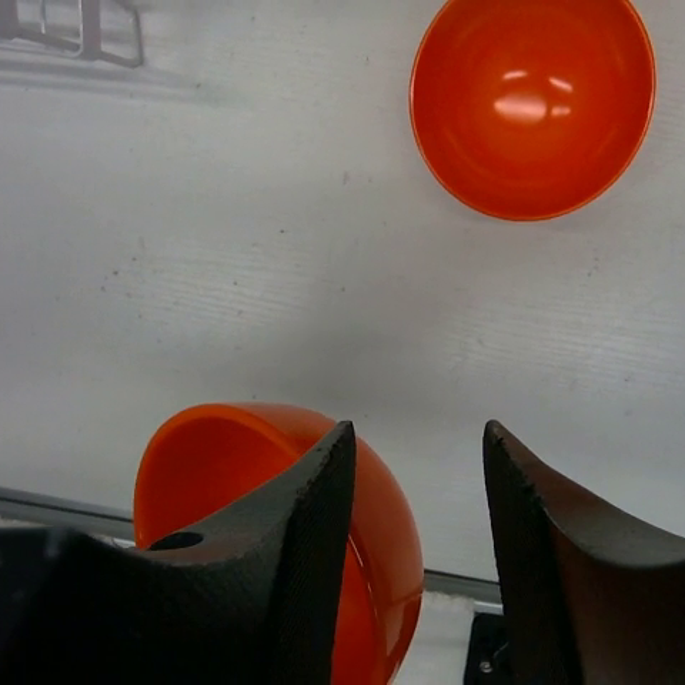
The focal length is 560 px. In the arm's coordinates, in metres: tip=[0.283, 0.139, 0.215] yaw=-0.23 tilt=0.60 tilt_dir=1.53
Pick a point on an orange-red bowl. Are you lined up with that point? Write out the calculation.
Orange-red bowl: pixel (533, 92)
Spot straight below the gripper: (467, 284)
Error right in the image ≈ 0.034 m
Error up in the image ≈ 0.105 m
Image right, in the arm's axes = (cos(yaw), sin(yaw)) = (cos(-0.23), sin(-0.23)) = (0.974, -0.228)
Image up, in the arm's axes = (-sin(yaw), cos(yaw)) = (0.228, 0.974)
Move = error right × image right + error up × image up = 0.034 × (0.974, -0.228) + 0.105 × (0.228, 0.974) = (0.057, 0.095) m
Goal = tip + move = (0.283, 0.139) + (0.057, 0.095) = (0.340, 0.234) m
Length of the move = √(0.057² + 0.095²) = 0.111 m
Lined up (within 0.02 m)? 0.111 ≥ 0.02, so no
